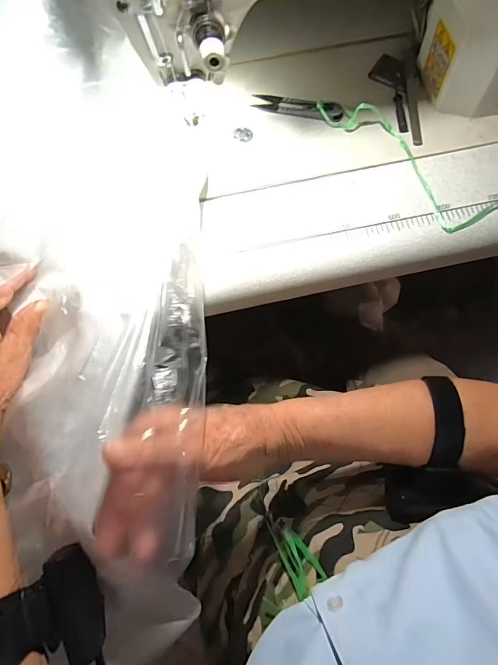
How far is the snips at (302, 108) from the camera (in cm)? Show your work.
Edges: (252, 103), (344, 114)
Actual size: about 10.2 cm
Size in the image = sqrt((344 - 252)^2 + (114 - 103)^2) = 93 px
Focal length: about 370 px
Depth = focal length * actual size / size in the image = 370 * 10.2 / 93 = 40.6 cm
